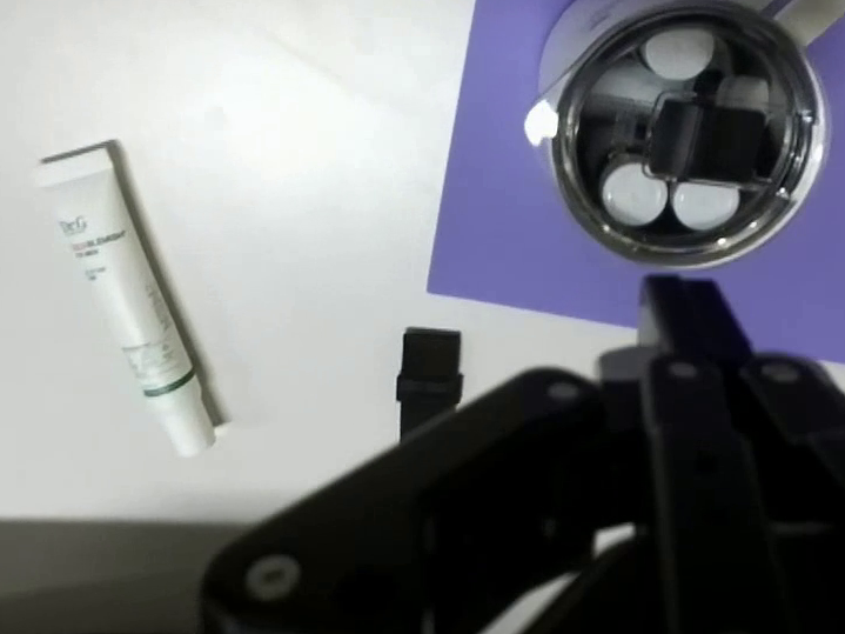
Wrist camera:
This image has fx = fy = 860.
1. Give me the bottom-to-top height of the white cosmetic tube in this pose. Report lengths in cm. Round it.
It stands 2 cm high.
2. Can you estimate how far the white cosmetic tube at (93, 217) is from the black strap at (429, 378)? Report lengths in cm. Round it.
That's roughly 16 cm.
